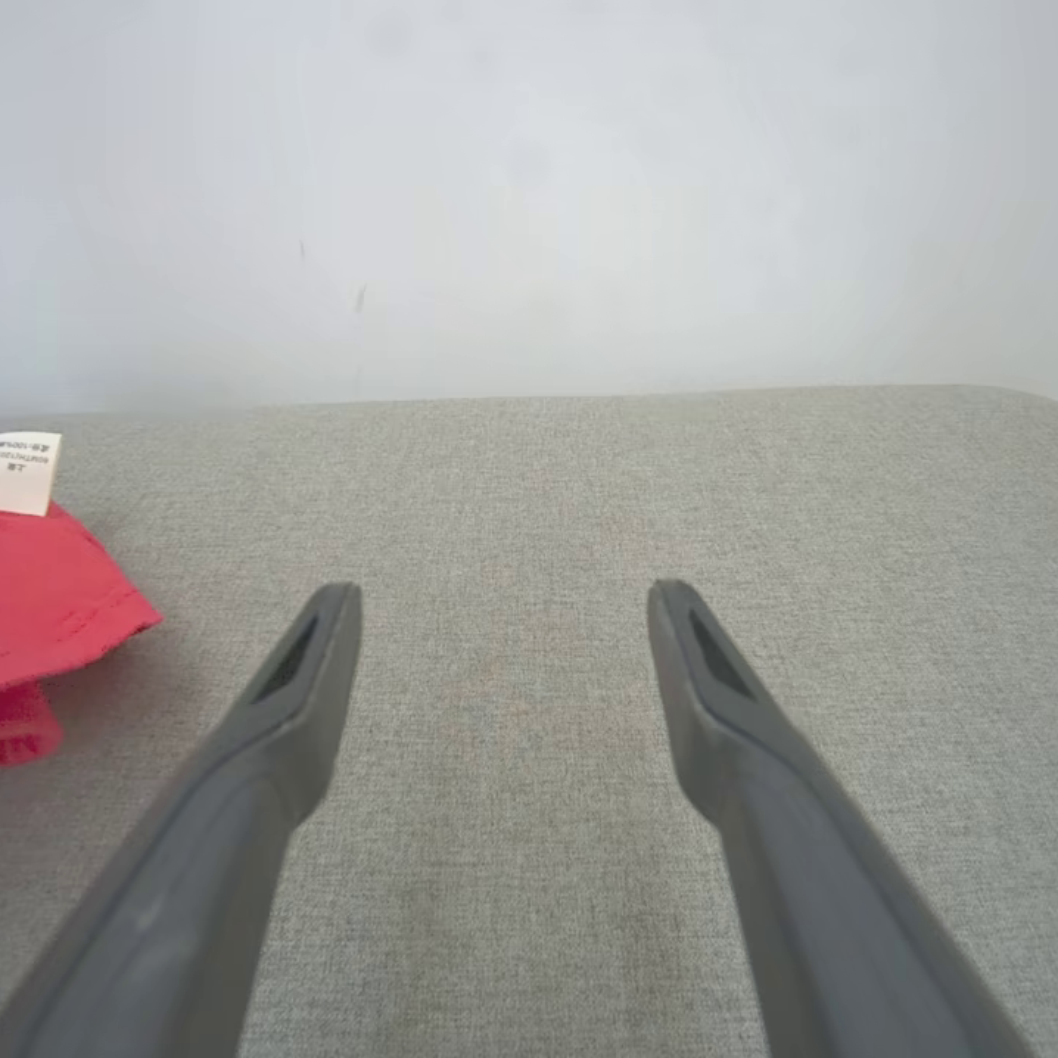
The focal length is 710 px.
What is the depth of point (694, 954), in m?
0.169
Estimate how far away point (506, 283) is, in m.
0.469
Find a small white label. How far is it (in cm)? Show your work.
Pixel: (15, 473)
Edges: (8, 510), (18, 433)
Size in pixels = sqrt((18 - 8)^2 + (510 - 433)^2) = 78 px
Real size ≈ 2.8 cm
Depth = focal length * real size / size in pixels = 710 * 2.8 / 78 = 25.5 cm
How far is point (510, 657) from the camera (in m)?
0.233
